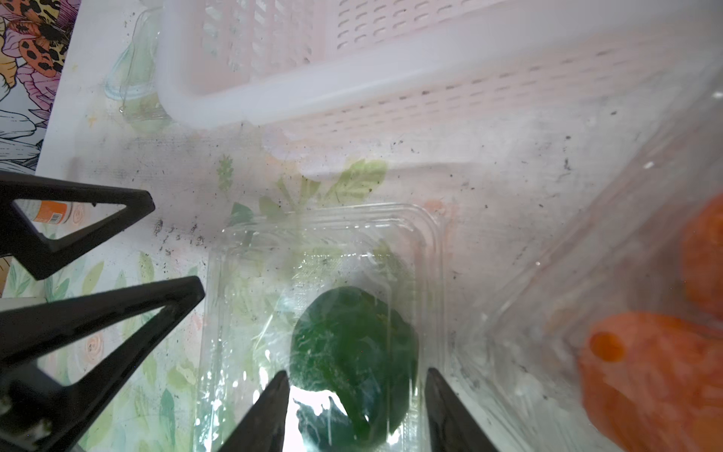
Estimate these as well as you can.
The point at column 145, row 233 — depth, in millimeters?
284 millimeters
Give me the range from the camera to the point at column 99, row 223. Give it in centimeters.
17.9 centimeters
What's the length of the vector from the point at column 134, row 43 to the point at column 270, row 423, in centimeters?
48.8 centimeters
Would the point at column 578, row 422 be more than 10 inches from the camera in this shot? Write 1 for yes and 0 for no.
0
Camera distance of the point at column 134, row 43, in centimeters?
34.6 centimeters
